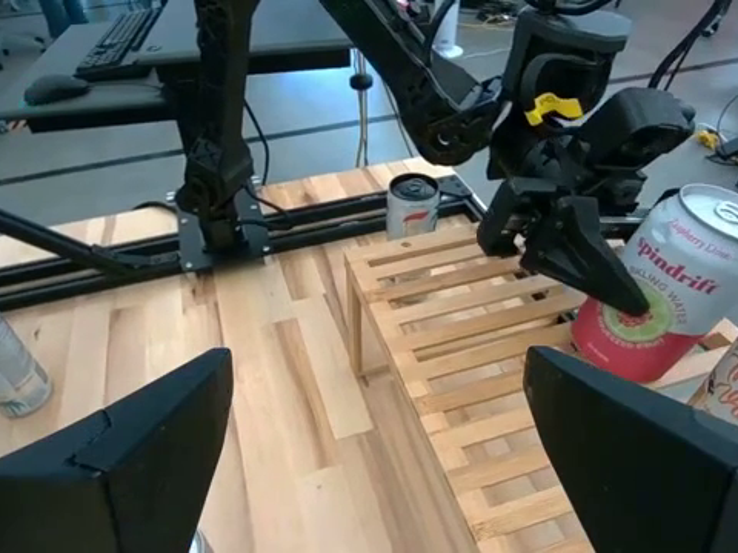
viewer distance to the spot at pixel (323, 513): 17.2 inches
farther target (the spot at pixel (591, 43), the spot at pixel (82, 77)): The spot at pixel (82, 77)
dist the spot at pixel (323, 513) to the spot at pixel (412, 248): 9.9 inches
